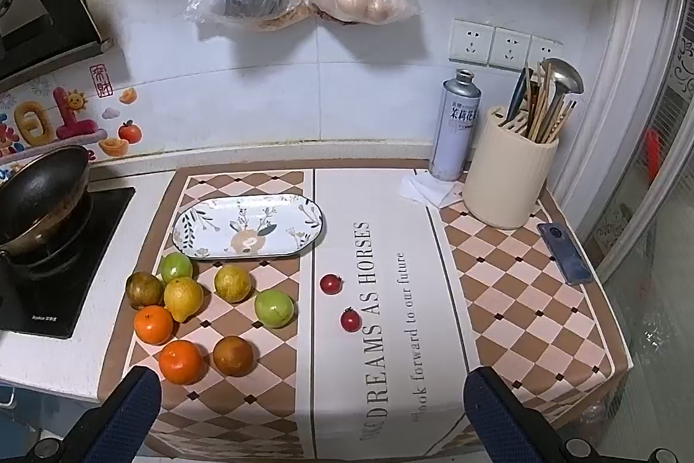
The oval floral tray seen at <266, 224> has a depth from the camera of 67.0 centimeters.
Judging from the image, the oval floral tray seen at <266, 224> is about 28.0 centimeters long.
